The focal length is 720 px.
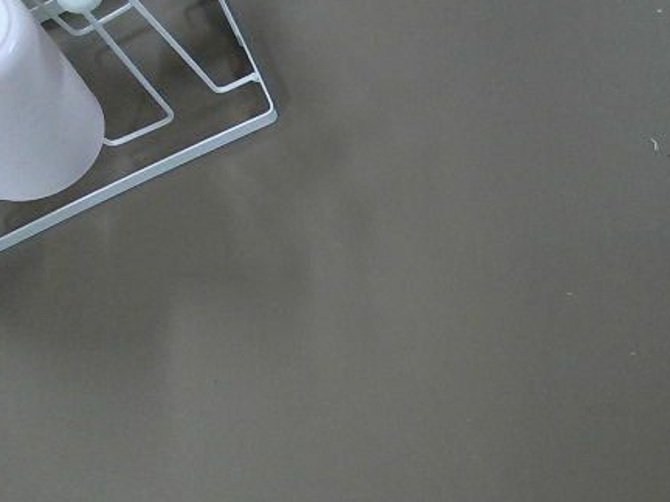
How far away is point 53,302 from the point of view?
443mm

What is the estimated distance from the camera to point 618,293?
41.0 cm

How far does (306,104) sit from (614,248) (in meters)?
0.206

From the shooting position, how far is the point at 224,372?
424 mm

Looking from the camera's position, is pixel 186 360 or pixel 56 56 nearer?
pixel 56 56

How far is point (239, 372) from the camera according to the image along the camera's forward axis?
423 millimetres

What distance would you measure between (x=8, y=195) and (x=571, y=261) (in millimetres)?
304

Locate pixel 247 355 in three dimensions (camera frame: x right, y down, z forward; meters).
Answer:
(-0.051, 0.062, 0.425)

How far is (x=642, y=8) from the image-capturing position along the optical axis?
0.443m

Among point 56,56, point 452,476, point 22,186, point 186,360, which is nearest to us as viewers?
point 56,56

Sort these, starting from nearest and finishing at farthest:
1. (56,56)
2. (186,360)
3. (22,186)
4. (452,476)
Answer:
(56,56) → (22,186) → (452,476) → (186,360)

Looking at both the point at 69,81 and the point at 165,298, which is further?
the point at 165,298

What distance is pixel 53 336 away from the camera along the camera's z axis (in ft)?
1.438

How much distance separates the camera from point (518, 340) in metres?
0.411

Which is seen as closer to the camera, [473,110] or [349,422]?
[349,422]

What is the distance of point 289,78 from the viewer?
1.499 feet

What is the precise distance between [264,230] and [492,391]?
6.50 inches

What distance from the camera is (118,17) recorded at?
1.559ft

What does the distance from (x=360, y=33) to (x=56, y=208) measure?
0.709ft

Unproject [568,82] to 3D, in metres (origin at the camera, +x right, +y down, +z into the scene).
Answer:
(0.143, -0.103, 0.439)

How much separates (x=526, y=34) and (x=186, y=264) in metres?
0.252

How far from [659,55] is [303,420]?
1.014 ft

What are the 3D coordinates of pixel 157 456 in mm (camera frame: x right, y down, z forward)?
(-102, 119, 418)
